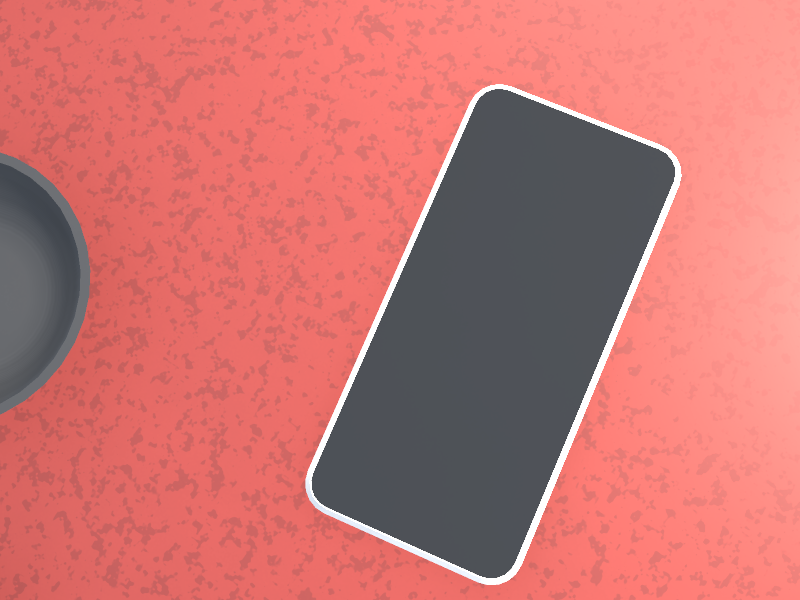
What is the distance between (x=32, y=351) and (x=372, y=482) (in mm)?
115

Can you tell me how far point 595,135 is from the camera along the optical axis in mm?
386

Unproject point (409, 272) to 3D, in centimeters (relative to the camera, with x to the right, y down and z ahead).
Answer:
(0.3, -0.8, 38.4)

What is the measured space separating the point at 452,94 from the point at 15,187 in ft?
0.46

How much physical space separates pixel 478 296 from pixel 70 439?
0.14 m

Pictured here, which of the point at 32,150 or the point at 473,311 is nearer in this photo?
the point at 473,311

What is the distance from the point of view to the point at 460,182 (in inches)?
15.24

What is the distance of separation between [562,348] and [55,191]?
16.1 cm

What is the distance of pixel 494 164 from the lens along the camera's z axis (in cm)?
38.7

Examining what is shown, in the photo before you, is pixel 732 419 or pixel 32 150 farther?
pixel 32 150

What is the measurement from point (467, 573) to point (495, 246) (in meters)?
0.10

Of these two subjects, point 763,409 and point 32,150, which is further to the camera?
point 32,150

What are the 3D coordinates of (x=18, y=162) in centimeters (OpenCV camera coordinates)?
(-11.6, -4.2, 38.2)

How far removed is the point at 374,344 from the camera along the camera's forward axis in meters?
0.38

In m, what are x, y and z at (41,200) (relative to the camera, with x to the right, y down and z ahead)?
(-0.111, -0.031, 0.387)

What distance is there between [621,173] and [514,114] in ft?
0.12

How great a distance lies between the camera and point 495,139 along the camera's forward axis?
388 millimetres

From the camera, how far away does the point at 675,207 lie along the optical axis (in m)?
0.39

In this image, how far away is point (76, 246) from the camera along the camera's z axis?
37.7 cm

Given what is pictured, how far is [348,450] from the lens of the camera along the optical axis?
0.38 m

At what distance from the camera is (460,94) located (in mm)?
400
